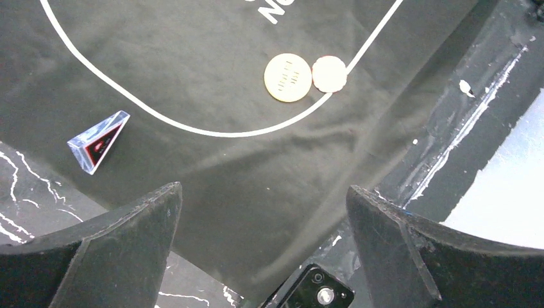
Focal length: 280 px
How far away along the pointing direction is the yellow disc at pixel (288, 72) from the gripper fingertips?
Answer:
0.177 metres ahead.
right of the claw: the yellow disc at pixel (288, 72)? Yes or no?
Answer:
yes
